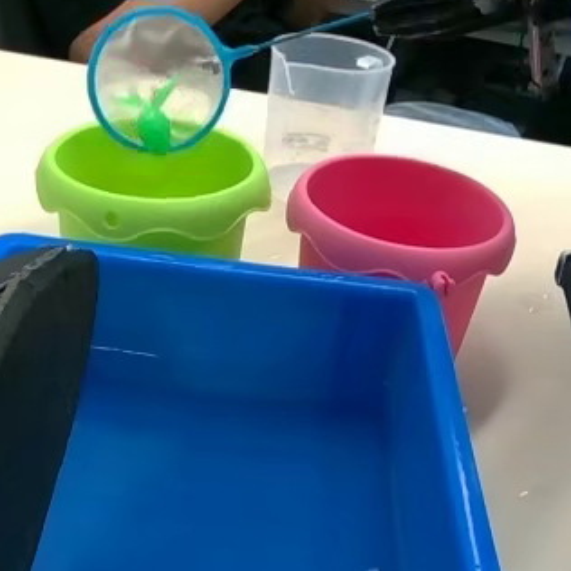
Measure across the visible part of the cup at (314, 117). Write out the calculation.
Real size ≈ 9.0 cm
Edges: (267, 113), (379, 123)
Size in pixels = √((379 − 267)² + (123 − 113)²) = 112 px
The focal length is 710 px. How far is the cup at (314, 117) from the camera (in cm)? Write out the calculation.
Distance = focal length × real size / size in pixels = 710 × 9.0 / 112 = 57.1 cm
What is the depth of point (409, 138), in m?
0.729
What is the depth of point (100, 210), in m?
0.335
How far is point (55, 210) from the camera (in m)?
0.349
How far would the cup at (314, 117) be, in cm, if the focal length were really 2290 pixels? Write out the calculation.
Distance = focal length × real size / size in pixels = 2290 × 9.0 / 112 = 184.0 cm
